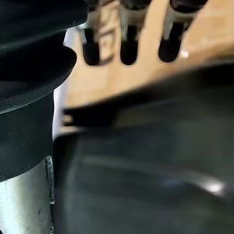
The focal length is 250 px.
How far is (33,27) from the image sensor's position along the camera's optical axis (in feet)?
0.162

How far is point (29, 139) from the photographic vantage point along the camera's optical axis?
0.064 m

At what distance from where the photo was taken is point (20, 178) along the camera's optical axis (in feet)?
0.219

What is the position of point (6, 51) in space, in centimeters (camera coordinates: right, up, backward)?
(-2.3, 1.4, -5.1)

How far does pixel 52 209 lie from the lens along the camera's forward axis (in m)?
0.085

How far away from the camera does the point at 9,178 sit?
0.065 meters

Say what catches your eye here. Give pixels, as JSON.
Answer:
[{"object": "housing", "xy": [195, 194]}]

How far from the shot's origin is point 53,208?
86 millimetres

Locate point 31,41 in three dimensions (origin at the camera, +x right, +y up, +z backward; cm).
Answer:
(-1.8, 1.6, -5.2)

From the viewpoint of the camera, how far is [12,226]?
0.230 ft

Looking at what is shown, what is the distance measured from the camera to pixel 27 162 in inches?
2.62
